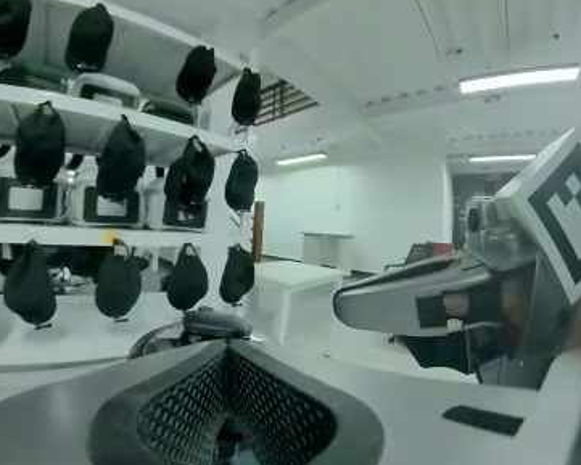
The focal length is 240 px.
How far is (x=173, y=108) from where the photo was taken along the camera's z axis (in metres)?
1.004

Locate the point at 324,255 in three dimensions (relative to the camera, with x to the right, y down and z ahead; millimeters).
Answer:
(614, 407, 4514)

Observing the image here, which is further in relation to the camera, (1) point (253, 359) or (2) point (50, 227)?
(2) point (50, 227)

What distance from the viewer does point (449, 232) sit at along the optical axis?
149.10 inches

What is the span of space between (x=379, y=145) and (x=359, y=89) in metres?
1.524

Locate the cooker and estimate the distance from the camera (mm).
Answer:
(193,327), 296 mm

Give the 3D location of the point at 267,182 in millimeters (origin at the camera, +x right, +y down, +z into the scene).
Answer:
(-477, -1108, 5360)

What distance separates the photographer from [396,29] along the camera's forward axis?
5.988 ft

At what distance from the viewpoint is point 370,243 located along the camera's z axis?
4.262m

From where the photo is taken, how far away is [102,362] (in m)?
0.581

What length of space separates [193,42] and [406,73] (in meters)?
2.613

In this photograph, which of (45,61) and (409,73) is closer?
(45,61)

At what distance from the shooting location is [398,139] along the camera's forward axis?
13.355 ft

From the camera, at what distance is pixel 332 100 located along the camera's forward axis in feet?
9.301

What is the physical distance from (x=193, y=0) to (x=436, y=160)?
3.975 m

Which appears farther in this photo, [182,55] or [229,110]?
[229,110]

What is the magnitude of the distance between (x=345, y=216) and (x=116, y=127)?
4225 millimetres

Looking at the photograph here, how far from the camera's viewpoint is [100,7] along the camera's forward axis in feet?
1.439
